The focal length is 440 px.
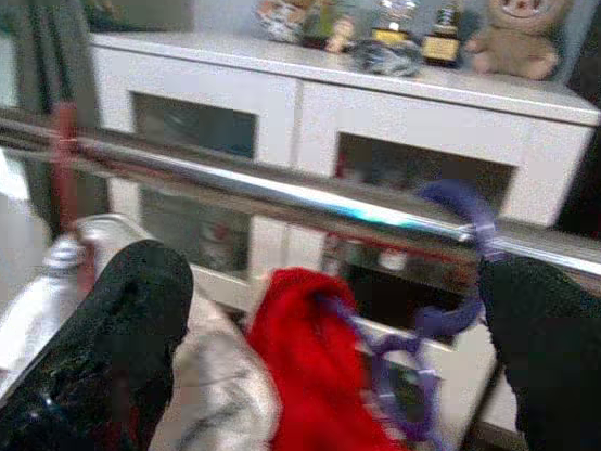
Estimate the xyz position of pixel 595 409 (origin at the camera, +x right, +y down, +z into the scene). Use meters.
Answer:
(0.045, 0.028, 0.066)

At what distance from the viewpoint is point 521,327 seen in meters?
0.09

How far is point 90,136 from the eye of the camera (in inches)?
7.55

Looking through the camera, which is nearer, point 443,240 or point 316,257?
point 443,240

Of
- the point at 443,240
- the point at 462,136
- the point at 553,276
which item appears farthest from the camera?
the point at 462,136

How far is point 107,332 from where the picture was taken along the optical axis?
0.07m

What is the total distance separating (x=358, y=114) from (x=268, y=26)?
395mm

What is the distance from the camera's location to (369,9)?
854 mm

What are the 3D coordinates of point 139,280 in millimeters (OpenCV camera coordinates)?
(-29, 10, 79)

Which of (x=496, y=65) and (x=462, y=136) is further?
(x=496, y=65)

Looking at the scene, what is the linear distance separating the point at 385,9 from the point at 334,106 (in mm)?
341

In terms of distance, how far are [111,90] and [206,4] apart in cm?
35.4

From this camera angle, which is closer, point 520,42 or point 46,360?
point 46,360

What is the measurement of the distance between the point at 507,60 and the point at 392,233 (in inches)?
30.21

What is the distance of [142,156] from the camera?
0.19m

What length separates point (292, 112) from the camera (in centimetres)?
65.7

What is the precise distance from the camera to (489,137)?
1.911ft

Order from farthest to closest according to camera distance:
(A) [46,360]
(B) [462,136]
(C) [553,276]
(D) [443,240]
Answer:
(B) [462,136] → (D) [443,240] → (C) [553,276] → (A) [46,360]

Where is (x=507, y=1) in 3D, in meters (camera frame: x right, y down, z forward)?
(0.361, -0.391, 0.761)

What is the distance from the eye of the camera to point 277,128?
676 mm

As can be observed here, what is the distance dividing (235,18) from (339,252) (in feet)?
1.83

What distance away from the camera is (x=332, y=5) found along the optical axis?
0.86 m
